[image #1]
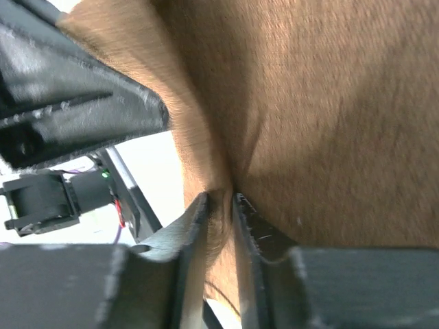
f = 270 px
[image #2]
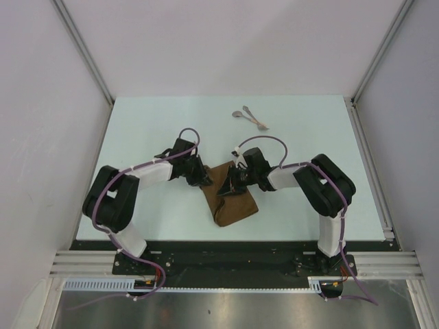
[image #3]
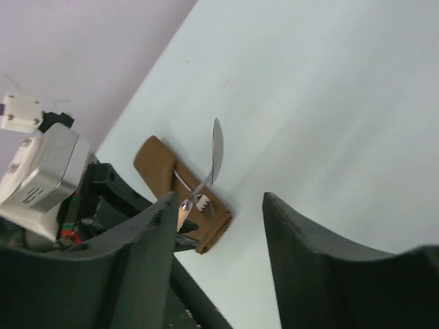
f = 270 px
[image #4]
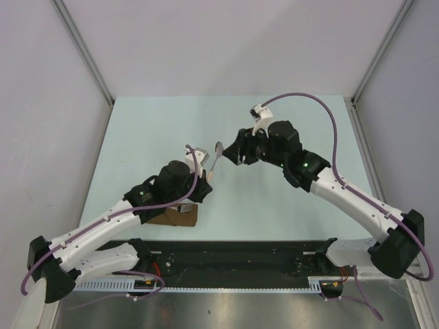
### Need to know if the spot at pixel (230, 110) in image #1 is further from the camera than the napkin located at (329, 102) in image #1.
Yes

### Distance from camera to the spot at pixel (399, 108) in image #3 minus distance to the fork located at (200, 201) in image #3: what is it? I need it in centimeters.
About -9.0 centimeters

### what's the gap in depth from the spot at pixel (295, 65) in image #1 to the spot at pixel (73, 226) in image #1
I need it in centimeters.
About 30.0 centimeters

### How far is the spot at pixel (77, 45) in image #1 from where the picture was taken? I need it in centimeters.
About 11.5 centimeters

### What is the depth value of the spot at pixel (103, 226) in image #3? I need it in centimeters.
About 20.0 centimeters

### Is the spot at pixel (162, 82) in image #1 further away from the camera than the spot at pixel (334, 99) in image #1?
Yes

